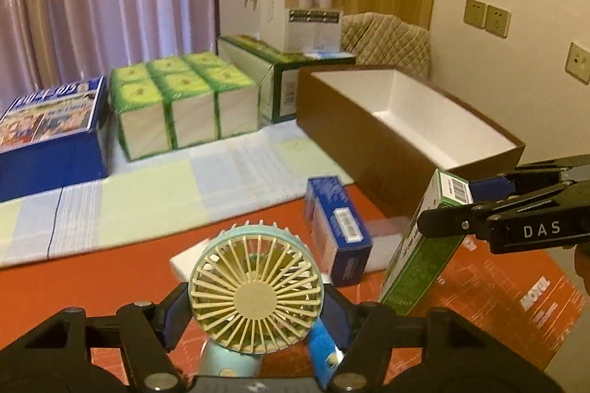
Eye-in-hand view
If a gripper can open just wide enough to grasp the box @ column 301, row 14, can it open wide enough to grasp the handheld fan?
Yes.

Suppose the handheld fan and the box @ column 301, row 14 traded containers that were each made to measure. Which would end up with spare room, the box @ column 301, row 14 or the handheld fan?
The handheld fan.

